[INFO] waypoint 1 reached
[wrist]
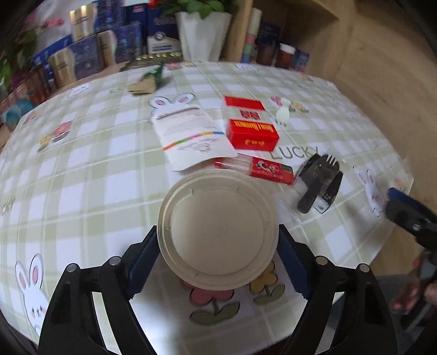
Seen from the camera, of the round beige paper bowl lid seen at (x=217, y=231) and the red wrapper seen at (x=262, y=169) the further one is the red wrapper.
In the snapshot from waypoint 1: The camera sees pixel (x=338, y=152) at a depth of twenty-two centimetres.
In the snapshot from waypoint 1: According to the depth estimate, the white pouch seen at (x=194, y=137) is seventeen centimetres from the camera.
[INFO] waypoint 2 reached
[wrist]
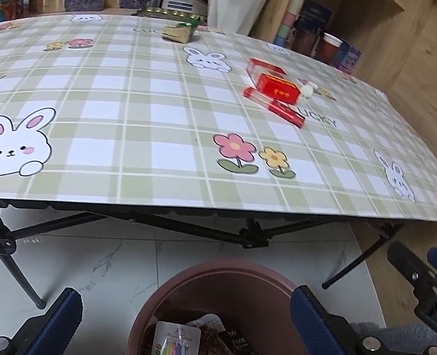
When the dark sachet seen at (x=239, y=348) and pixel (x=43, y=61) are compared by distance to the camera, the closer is pixel (x=43, y=61).
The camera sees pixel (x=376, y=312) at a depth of seventy-five centimetres.
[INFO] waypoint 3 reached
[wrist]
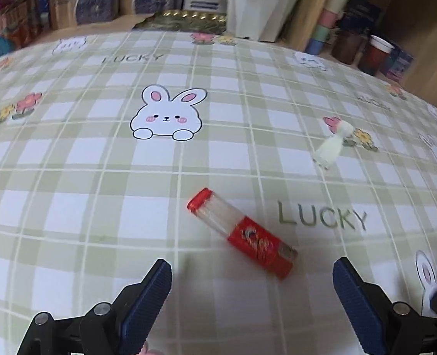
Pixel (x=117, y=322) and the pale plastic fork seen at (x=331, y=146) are twenty-five centimetres apart.
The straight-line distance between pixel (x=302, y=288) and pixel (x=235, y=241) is six centimetres.
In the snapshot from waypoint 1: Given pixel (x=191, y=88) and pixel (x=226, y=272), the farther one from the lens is pixel (x=191, y=88).
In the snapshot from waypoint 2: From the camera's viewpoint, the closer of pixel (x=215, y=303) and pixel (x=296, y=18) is pixel (x=215, y=303).
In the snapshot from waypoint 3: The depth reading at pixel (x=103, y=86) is twenty-six centimetres.
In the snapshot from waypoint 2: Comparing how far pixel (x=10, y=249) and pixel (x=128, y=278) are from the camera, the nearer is pixel (x=10, y=249).
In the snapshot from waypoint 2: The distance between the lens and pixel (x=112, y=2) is sixty-eight centimetres.
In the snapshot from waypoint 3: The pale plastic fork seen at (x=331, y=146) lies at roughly twenty-three centimetres from the camera.
